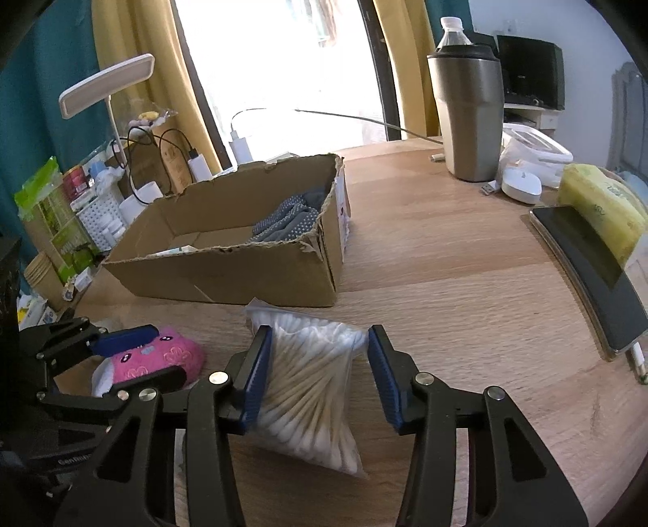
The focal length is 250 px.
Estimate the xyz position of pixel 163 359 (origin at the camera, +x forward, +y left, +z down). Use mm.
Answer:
(136, 105, 63)

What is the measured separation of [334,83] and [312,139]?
0.538m

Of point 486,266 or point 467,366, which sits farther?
point 486,266

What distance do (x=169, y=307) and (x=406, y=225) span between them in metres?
0.249

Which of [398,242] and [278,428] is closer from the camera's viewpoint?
[278,428]

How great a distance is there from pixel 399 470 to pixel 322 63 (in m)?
1.847

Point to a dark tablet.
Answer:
(591,272)

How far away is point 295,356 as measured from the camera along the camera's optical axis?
111 millimetres

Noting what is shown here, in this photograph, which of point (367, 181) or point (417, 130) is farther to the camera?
point (417, 130)

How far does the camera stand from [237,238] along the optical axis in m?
0.273

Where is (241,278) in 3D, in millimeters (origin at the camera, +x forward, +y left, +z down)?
(161, 53, 9)

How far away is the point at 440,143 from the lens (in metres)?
0.361

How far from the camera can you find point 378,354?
9.6 cm

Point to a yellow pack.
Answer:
(604, 203)

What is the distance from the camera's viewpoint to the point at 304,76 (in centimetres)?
135.7

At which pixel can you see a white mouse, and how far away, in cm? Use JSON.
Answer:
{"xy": [521, 185], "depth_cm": 19.2}

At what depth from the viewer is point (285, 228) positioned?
0.192 meters

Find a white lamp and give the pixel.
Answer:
(109,85)

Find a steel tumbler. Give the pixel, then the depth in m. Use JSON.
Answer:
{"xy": [470, 118], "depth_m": 0.196}

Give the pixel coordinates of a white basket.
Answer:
[101, 219]

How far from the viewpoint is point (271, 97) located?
1542 millimetres

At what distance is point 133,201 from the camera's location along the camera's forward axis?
14.15 inches
